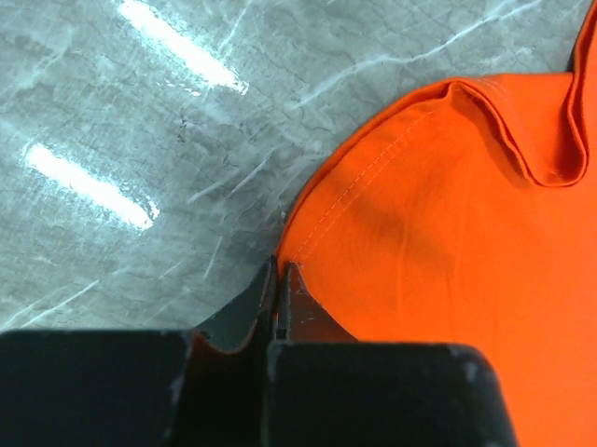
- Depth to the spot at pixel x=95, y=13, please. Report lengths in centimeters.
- About 12.1 centimeters
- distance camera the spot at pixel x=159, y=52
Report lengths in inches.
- About 5.1 inches
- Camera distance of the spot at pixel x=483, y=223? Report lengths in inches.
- About 6.9 inches
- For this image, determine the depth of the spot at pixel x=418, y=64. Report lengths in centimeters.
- About 15.3 centimeters
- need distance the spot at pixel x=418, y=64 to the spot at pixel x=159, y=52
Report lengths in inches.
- About 4.1 inches
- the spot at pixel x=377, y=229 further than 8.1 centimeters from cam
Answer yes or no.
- Yes
